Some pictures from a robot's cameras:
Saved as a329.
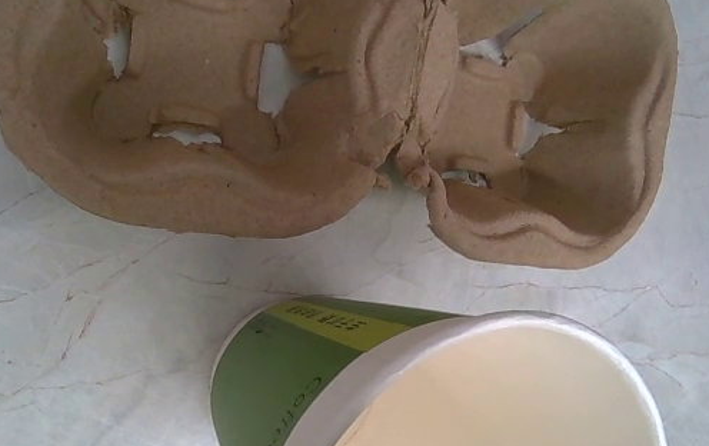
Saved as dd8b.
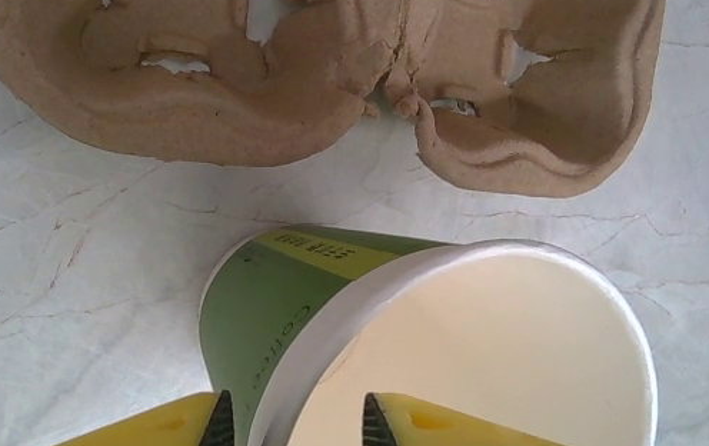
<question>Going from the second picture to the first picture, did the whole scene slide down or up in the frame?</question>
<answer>Down.</answer>
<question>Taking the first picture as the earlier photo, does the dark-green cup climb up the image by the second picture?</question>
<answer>Yes.</answer>
